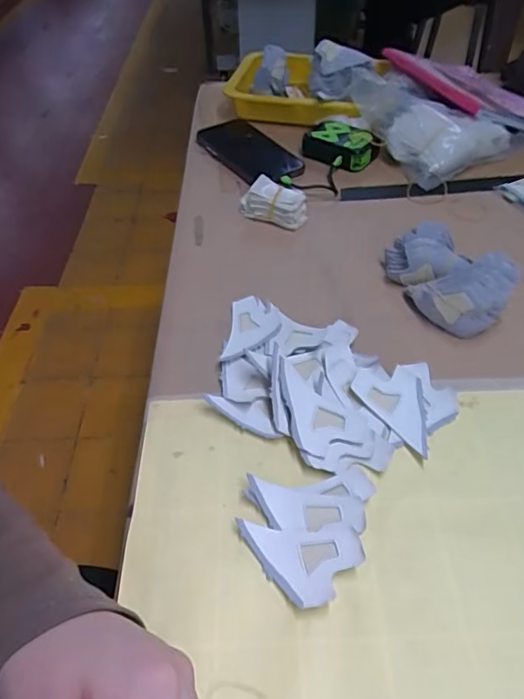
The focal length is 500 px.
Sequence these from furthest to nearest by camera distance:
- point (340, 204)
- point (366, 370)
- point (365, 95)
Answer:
point (365, 95)
point (340, 204)
point (366, 370)

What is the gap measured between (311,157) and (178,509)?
0.478 metres

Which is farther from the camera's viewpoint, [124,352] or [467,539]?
[124,352]

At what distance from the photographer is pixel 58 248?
182.3 cm

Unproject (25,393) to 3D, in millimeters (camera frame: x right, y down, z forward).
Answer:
(-624, 116, 1329)

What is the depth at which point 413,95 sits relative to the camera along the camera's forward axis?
61.4 centimetres

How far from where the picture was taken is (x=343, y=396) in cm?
39.5

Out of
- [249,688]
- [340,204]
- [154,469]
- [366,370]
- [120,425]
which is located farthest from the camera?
[120,425]

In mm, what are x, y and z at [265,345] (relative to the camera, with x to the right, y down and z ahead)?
(3, -3, 443)

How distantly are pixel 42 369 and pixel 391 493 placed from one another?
1248mm

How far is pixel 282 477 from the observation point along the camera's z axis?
1.188ft

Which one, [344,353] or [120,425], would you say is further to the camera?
[120,425]

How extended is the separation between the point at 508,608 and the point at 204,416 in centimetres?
23.9

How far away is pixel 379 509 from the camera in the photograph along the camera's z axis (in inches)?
13.50

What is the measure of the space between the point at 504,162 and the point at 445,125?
0.098m

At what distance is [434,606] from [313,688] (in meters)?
0.086

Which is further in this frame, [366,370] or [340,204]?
[340,204]

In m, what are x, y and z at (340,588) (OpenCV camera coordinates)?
(0.048, 0.147, 0.310)

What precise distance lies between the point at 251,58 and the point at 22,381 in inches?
39.64

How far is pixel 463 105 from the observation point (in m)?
0.616

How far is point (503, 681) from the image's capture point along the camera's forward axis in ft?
0.902

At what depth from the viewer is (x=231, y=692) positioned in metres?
0.276

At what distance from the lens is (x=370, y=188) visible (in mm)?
602
